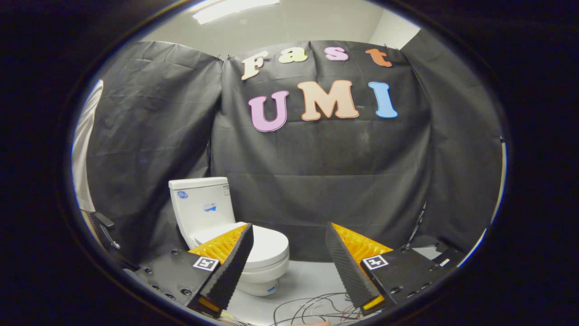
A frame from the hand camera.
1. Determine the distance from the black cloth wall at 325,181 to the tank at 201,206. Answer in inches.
Just about 27.8 inches.
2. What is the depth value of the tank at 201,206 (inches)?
25.4 inches, roughly.
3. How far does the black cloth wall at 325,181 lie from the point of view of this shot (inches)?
About 32.9 inches.
